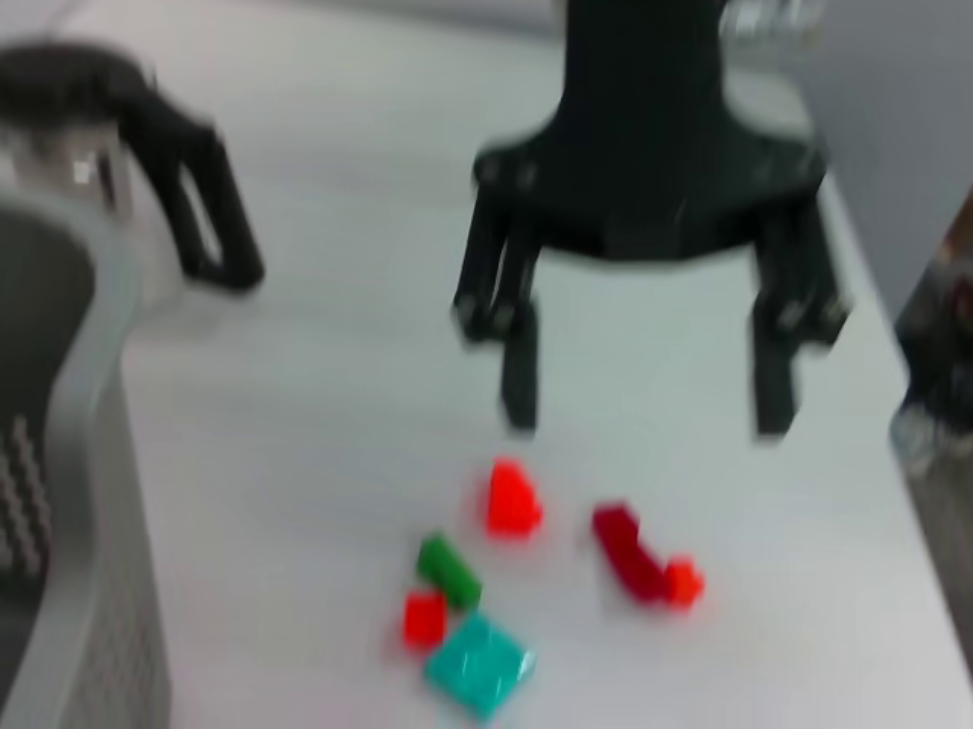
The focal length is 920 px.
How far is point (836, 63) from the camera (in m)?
0.771
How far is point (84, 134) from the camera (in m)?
0.406
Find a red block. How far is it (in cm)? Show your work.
Location: (423, 626)
Edge pixels: (424, 593), (424, 649)
Size in pixels = 649 - 593 = 56 px
Physical size ≈ 2.1 cm
Depth = focal length * physical size / size in pixels = 920 * 2.1 / 56 = 34.5 cm
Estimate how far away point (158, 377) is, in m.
0.448
